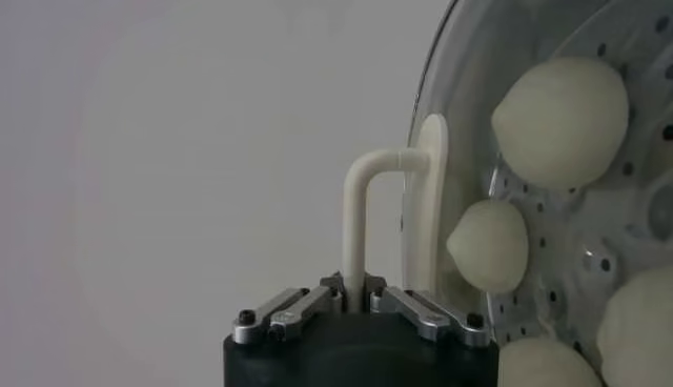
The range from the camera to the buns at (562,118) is 17.3 cm.
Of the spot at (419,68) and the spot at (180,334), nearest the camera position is the spot at (419,68).
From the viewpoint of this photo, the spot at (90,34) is 47.2 cm away.
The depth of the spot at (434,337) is 14.9 cm.
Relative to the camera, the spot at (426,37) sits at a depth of 47.0 cm.
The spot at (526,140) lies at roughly 18.8 cm from the camera.
